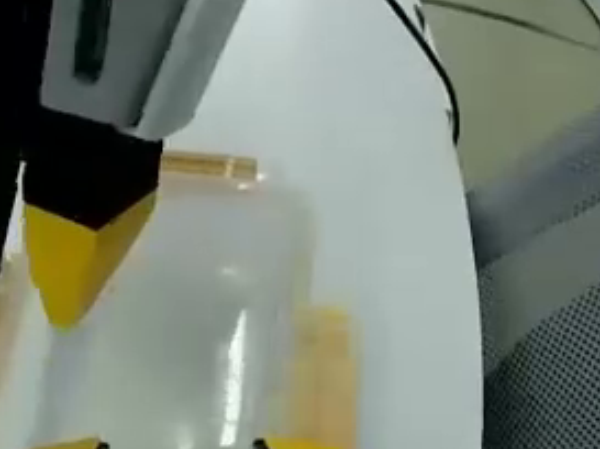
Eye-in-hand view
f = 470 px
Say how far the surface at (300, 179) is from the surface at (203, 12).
8.2 in or so.
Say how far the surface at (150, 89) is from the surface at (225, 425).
6.8 in or so.
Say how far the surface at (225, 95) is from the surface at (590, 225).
9.6 in or so.
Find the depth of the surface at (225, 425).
Close to 7.9 in.
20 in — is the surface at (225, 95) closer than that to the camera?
yes
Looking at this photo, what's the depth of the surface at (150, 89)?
2.9 in or so.
